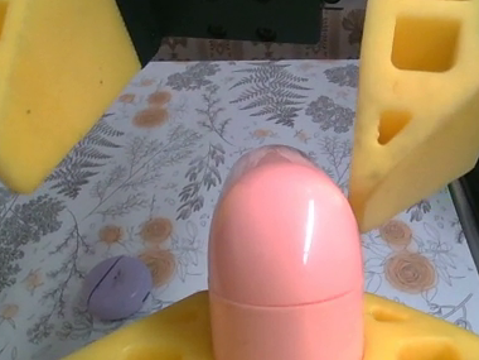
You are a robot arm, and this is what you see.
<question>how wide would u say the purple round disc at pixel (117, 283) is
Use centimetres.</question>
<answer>4.8 cm.</answer>
